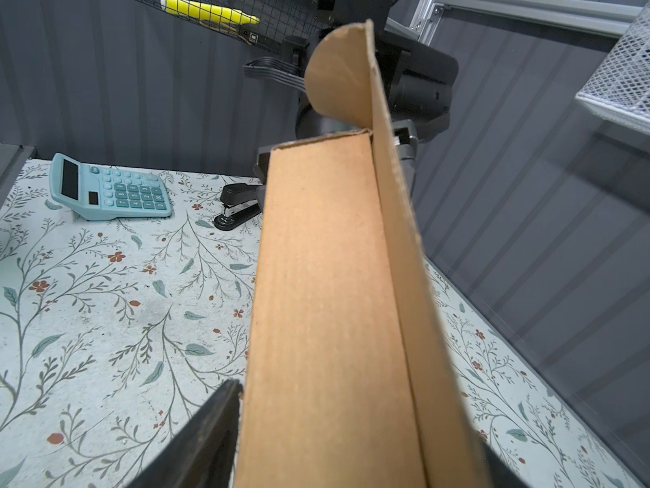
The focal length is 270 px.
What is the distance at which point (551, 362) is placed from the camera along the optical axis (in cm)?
48.4

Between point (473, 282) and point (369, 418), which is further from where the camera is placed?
point (473, 282)

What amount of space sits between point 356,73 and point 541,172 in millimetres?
524

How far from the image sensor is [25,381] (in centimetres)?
24.6

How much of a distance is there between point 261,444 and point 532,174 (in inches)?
23.56

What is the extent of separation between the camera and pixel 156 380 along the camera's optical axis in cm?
28.0

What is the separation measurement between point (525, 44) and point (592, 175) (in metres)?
0.255

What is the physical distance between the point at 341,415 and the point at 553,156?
582 mm

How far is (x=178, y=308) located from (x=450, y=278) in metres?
0.560

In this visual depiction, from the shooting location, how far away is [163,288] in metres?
0.360

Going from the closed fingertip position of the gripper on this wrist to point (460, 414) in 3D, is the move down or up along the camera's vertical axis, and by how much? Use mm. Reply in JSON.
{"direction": "up", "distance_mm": 21}

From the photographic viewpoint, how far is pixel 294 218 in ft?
0.359

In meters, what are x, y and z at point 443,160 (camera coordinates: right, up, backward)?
(0.280, 0.186, -0.643)

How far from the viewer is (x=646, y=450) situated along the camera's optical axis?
1.295ft

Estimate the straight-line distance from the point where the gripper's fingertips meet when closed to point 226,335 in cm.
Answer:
27.8

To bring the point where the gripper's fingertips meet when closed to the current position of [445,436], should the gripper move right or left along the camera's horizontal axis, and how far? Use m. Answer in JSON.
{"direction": "right", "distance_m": 0.024}

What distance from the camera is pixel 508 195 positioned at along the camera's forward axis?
52.6 cm

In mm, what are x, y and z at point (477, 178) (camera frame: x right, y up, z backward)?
(324, 131, -576)

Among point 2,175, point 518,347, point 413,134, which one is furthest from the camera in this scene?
point 518,347

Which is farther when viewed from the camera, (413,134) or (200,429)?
(413,134)

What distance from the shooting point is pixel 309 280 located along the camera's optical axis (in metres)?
0.094

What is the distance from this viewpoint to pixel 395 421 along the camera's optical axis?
71 millimetres

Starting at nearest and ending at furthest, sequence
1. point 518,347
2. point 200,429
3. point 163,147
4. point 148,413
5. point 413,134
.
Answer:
point 200,429, point 413,134, point 148,413, point 518,347, point 163,147

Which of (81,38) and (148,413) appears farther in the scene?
(81,38)

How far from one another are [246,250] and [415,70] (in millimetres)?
354

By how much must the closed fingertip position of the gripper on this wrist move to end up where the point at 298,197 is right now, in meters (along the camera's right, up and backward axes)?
(-0.011, 0.067, -0.019)

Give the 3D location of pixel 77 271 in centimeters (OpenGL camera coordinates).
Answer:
(-30.1, -3.1, -33.8)
